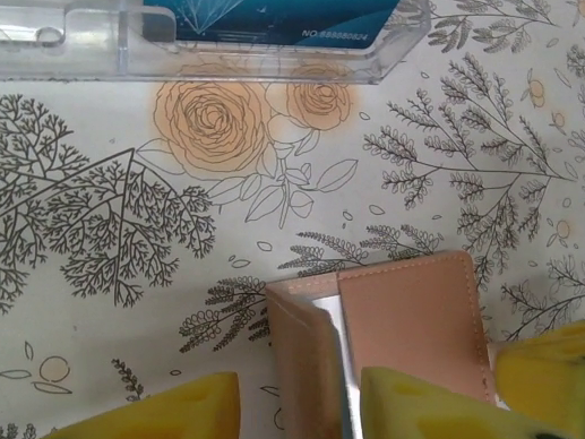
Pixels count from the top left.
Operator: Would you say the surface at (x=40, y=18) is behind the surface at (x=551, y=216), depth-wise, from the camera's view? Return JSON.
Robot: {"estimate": false}
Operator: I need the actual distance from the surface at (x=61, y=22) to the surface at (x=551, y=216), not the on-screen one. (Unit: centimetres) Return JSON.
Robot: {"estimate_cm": 21.6}
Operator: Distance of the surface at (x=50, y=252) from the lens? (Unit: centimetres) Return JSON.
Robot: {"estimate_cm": 12.5}
